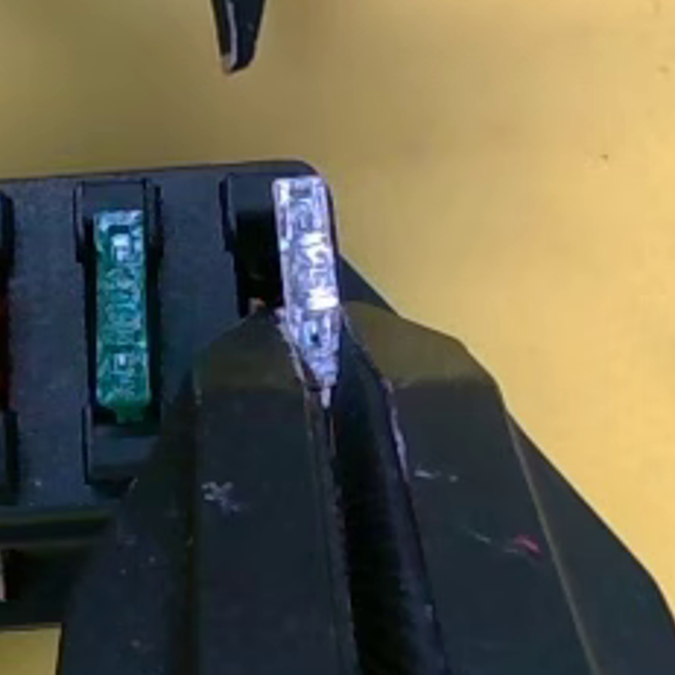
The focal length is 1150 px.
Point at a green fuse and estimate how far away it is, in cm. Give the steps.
Location: (124, 337)
Edges: (122, 211), (122, 422)
Size in pixels = 422 - 211 = 211 px
Physical size ~ 2.2 cm
Distance from the camera = focal length * physical size / size in pixels = 1150 * 2.2 / 211 = 12.0 cm
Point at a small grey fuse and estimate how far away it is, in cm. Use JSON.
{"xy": [305, 220], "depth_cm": 11.3}
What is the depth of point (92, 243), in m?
0.122
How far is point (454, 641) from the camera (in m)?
0.060
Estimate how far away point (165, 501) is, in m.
0.072
